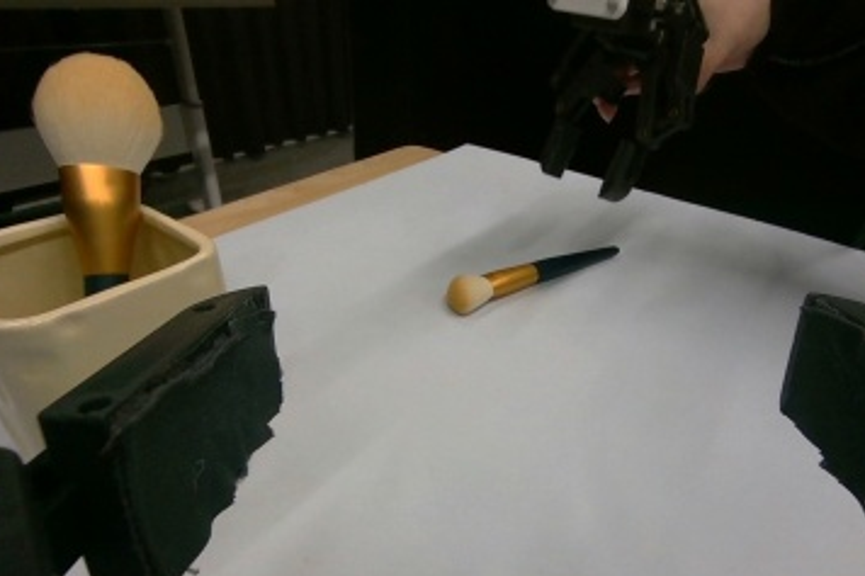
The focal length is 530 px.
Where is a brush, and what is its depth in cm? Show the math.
Pixel: (95, 108)
Endpoints: (78, 55), (134, 239)
Size in pixels = √((134 - 78)² + (239 - 55)²) = 192 px
Actual size ≈ 7.9 cm
Depth = focal length · actual size / size in pixels = 530 · 7.9 / 192 = 21.8 cm
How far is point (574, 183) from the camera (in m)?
0.615
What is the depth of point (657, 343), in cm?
36.5
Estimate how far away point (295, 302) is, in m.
0.375
